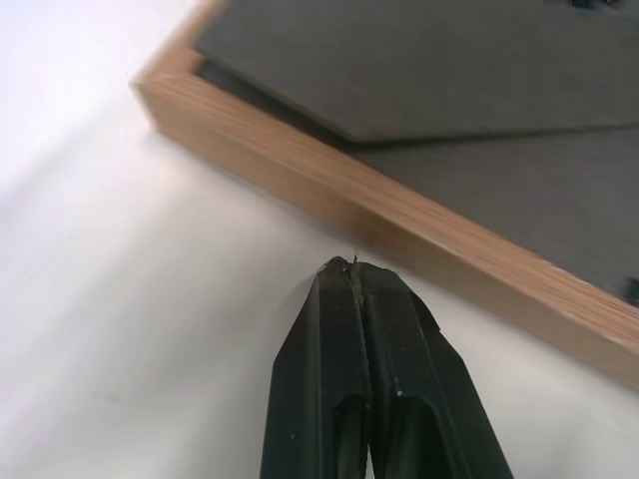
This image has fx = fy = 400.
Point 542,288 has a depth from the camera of 8.4 cm.
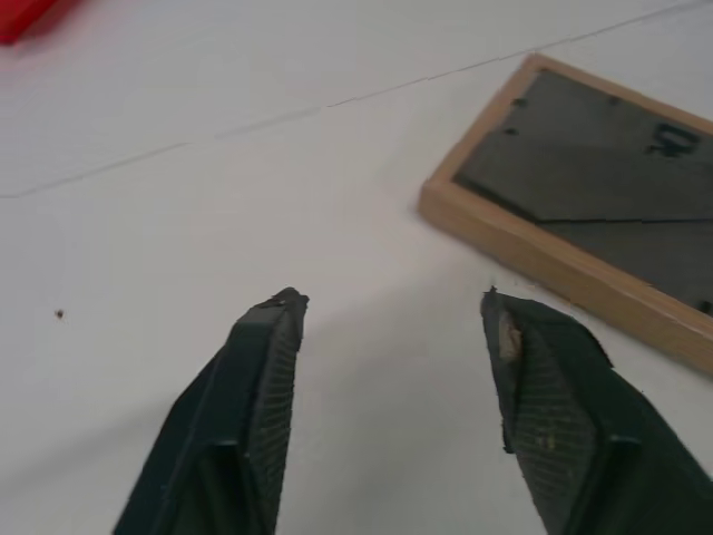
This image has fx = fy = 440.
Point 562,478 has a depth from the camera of 6.5 cm.
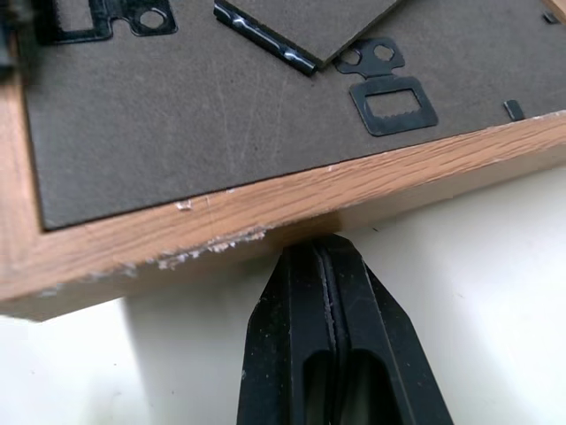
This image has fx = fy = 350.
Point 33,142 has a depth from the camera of 6.7 cm.
